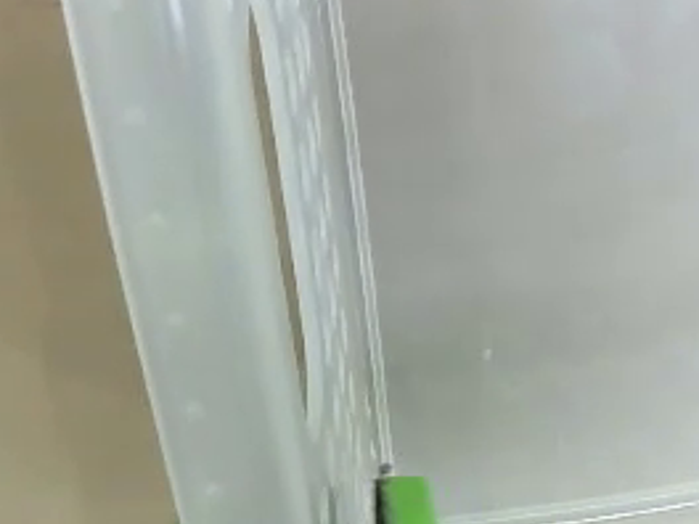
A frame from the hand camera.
Looking through the camera, the basket at pixel x=197, y=138 is about 3.4 inches away.
Going straight from point x=210, y=218 to point x=9, y=170 covers 3.3 inches.
The scene depth at point x=236, y=517 is 3.9 inches.
